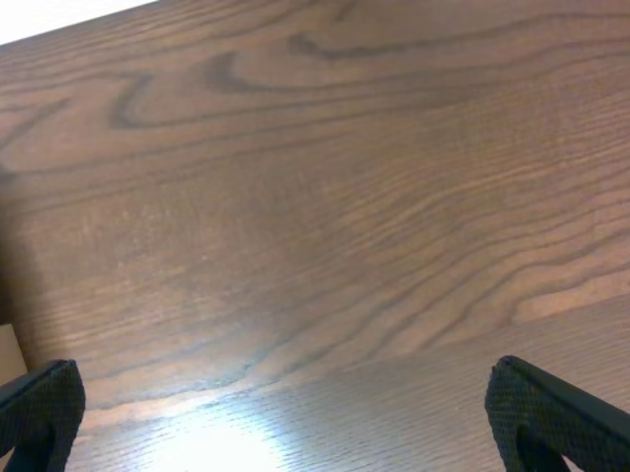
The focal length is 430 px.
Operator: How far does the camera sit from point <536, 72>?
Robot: ~372 millimetres
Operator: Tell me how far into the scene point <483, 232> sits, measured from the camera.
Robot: ~363 millimetres
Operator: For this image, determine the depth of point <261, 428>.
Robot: ~346 millimetres
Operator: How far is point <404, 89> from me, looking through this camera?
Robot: ~366 millimetres
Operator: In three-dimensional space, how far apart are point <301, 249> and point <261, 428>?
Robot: ~150 millimetres
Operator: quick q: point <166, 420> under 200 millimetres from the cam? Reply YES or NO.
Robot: NO
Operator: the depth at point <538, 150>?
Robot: ~369 millimetres
